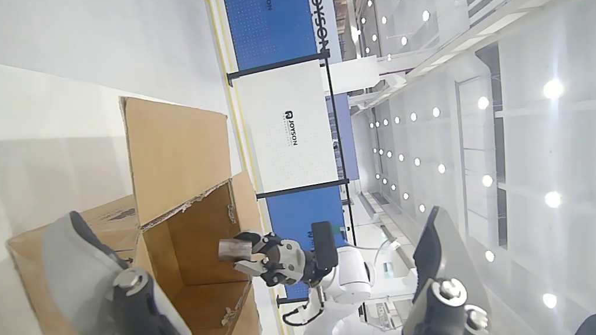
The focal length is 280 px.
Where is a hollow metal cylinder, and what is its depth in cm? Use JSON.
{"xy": [229, 250], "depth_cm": 44.4}
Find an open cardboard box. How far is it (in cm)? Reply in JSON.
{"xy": [178, 160], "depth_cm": 30.0}
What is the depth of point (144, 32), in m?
1.529
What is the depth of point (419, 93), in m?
6.343
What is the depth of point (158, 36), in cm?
167.7
